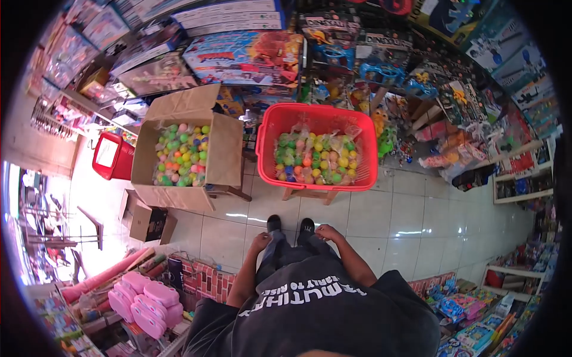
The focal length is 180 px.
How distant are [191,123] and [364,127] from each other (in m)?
0.71

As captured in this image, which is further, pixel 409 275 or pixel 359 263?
pixel 409 275

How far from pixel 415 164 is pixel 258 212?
1458mm

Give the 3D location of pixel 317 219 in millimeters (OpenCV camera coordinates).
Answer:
(240, 314, 1391)

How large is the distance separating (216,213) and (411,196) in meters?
1.70

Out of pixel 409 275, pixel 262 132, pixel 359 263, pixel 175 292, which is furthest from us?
pixel 409 275

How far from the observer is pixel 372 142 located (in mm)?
594

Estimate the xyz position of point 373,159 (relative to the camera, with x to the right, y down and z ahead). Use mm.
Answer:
(298, -68, 579)

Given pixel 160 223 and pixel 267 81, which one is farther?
pixel 160 223

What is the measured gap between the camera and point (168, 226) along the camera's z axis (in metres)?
1.33

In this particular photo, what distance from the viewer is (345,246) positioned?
1.796ft

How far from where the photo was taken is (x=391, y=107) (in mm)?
1223

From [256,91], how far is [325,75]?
0.52 metres

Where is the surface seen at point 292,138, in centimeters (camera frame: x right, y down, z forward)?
(2.4, -16.9, 74.8)

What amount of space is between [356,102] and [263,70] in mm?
502

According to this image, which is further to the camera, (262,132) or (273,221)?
(273,221)

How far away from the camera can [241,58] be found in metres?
0.49

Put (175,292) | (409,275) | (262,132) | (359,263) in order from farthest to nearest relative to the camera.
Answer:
1. (409,275)
2. (175,292)
3. (262,132)
4. (359,263)

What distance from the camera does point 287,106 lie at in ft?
2.12

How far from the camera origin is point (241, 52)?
1.500 feet

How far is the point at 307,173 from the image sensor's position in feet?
2.41

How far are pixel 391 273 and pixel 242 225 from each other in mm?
1277

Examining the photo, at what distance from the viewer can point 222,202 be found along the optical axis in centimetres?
146.3
